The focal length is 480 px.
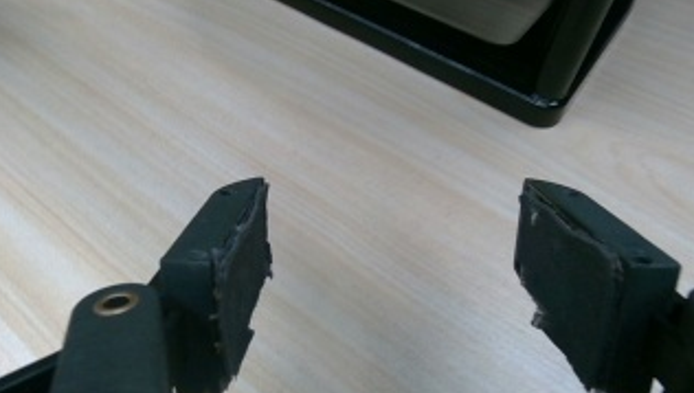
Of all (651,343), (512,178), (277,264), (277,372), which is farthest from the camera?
(512,178)

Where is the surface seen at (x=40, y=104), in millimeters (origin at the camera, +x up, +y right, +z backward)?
(44, -147, -227)

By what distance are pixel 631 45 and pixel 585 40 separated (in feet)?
0.330

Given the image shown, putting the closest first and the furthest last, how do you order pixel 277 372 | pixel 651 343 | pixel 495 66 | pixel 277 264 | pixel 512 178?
pixel 651 343, pixel 277 372, pixel 277 264, pixel 512 178, pixel 495 66

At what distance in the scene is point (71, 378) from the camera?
2.18 inches

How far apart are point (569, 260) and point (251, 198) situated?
5.9 cm

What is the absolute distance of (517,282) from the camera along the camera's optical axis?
0.588 feet

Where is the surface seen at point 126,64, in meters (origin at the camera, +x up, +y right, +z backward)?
(0.069, -0.114, -0.246)

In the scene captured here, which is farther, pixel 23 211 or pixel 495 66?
pixel 495 66

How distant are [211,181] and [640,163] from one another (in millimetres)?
192

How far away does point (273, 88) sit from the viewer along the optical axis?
0.779ft

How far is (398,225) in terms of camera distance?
193mm

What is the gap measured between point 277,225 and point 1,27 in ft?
0.679

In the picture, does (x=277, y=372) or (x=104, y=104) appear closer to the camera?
(x=277, y=372)

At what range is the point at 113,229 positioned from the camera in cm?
18.8

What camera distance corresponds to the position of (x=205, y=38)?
0.259 m

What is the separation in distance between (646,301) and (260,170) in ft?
0.533

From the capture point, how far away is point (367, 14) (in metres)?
0.257

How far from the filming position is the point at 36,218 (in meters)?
0.190

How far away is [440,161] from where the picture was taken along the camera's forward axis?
213 mm

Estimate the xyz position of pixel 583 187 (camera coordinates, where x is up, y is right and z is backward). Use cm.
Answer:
(0.4, 10.3, -20.6)

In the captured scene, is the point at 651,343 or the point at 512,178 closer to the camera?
the point at 651,343

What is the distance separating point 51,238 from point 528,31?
10.05 inches
